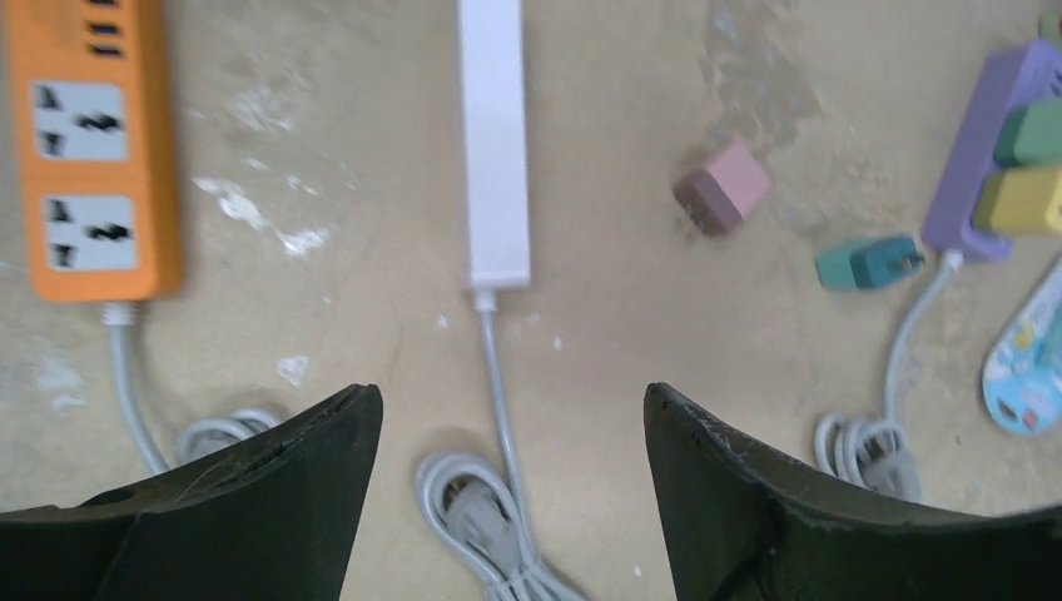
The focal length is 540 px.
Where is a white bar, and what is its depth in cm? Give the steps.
Position in the image: (492, 36)
Edges: (466, 145), (525, 143)
Size in pixels = √((525 − 466)² + (145 − 143)²) = 59 px
Physical size ≈ 2.9 cm
Depth = focal length × physical size ÷ size in pixels = 540 × 2.9 ÷ 59 = 26.5 cm
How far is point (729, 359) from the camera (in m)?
0.36
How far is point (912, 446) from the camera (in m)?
0.41
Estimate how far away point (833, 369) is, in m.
0.39
